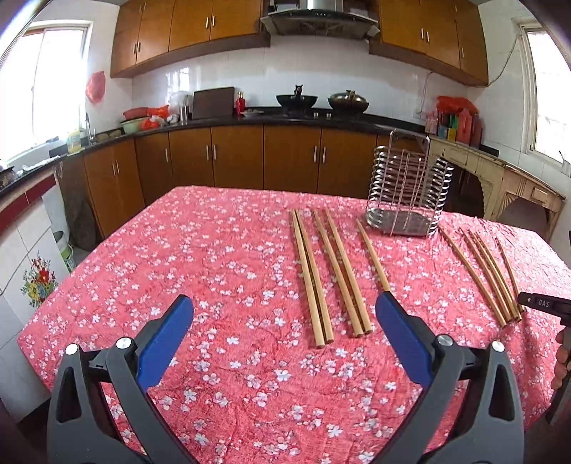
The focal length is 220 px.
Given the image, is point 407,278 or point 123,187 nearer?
point 407,278

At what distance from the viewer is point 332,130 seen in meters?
1.24

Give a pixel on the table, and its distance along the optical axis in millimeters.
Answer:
(178, 250), 271 millimeters

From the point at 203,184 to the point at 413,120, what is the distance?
1.87 meters

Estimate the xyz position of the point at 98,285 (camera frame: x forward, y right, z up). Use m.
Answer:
(0.195, -0.232, -0.066)

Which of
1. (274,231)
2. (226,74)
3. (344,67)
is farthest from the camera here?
(226,74)

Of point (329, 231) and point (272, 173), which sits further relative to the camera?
point (272, 173)

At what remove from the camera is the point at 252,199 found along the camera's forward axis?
1.398 feet

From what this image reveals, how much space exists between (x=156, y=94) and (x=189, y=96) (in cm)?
45.2

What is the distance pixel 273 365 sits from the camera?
148mm

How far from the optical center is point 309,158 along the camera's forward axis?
4.425 feet

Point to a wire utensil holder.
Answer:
(407, 193)

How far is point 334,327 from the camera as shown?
18.2 cm

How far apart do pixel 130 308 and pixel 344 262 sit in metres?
0.25

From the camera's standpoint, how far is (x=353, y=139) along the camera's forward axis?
4.108 feet

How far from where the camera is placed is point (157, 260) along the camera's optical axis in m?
0.25

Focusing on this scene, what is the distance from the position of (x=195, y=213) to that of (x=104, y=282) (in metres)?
0.20

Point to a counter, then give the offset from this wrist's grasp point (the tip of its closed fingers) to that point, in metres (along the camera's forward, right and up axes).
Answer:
[250, 118], offset (1.174, -0.229, 0.785)

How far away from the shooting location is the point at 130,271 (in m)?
0.23

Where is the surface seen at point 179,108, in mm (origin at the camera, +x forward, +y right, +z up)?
(1649, -987, 1155)
